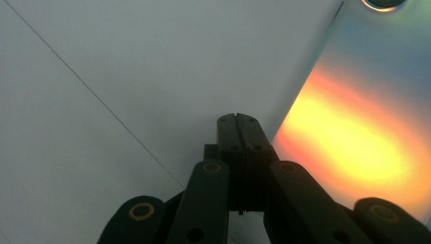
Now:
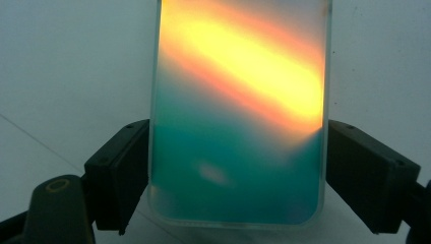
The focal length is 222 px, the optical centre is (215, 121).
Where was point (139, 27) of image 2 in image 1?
[269, 41]
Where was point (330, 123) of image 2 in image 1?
on the gripper
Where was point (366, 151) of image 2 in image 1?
on the gripper
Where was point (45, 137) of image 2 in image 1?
[150, 144]
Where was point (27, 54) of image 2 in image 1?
[144, 51]
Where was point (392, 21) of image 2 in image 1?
out of view
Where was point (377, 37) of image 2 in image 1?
out of view
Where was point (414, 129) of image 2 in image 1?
out of view
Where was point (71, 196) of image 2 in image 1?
on the gripper
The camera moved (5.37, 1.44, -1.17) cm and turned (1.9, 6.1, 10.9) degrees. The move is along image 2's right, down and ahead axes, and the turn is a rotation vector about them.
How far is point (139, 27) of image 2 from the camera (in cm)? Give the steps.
Match in image 1: (269, 41)
Lens distortion: small
With the camera's turn undone = (269, 41) rotated by (-1.9, -6.1, -10.9) degrees = (229, 44)
Parallax in x = 229 − 139 = 90 px
Pixels from centre = 229 − 215 = 14 px
Depth = (focal length × move right − pixels from centre × move ahead) ÷ parallax = (222 × 5.37 − 14 × (-1.17)) ÷ 90 = (1192.14 − (-16.38)) ÷ 90 = 1208.52 ÷ 90 = 13.4 cm
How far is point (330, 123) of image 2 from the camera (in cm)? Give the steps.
Match in image 1: it moves with the camera, so can't triangulate
Depth by eye ≈ 8.5 cm
